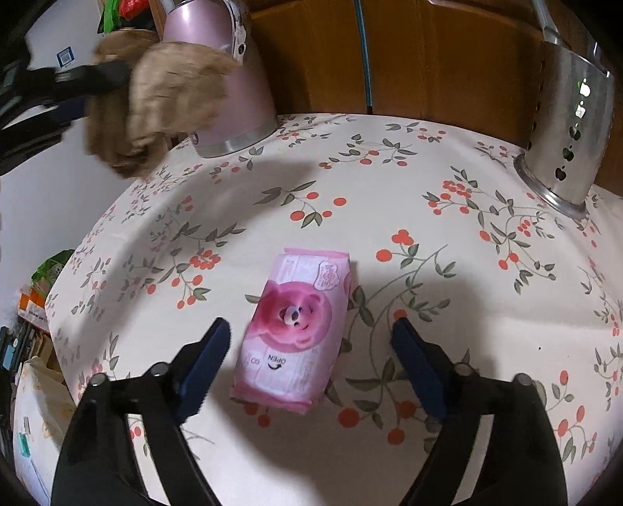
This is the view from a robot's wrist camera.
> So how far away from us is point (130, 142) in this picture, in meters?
roughly 0.074m
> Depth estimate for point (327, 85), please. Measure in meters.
roughly 0.298m
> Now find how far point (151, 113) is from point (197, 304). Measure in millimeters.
roughly 125mm
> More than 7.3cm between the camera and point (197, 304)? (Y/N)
Y
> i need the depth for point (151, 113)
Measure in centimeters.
roughly 7.3cm
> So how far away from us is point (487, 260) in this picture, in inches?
roughly 5.2in
